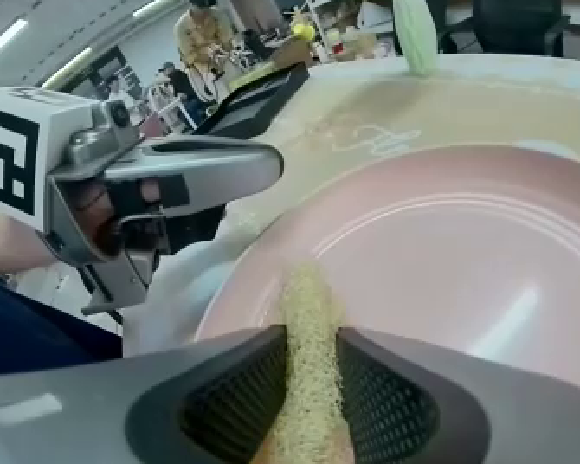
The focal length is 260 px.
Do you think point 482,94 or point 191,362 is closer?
point 191,362

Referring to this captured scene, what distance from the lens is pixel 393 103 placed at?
300 mm

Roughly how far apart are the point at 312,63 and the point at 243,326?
1.145m

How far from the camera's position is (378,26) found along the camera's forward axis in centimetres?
168.8

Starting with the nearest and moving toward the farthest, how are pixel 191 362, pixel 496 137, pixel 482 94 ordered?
pixel 191 362 < pixel 496 137 < pixel 482 94

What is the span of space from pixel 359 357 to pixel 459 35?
1866 millimetres

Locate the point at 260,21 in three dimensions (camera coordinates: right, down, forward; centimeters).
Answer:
(-57.6, -360.2, 367.3)

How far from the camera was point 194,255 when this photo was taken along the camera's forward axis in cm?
27.4

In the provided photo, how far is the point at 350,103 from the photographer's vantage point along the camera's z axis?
35.9cm

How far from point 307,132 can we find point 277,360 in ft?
1.042

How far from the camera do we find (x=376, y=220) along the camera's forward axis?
177 millimetres

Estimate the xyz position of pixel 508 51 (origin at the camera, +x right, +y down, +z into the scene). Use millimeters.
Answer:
(1050, -850, 830)

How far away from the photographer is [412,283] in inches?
5.48

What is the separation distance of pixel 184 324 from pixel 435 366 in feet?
0.639

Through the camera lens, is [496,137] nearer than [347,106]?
Yes

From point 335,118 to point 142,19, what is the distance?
5.482 m

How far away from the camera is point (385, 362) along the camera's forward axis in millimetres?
78

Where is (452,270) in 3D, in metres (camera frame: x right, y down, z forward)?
(0.090, 0.024, 0.131)

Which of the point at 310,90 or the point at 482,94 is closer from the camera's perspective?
the point at 482,94

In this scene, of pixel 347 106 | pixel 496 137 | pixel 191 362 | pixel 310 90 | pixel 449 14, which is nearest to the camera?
pixel 191 362

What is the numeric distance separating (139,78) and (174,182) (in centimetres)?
546.6

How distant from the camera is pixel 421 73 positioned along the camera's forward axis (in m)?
0.318

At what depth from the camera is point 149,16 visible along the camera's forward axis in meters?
3.485
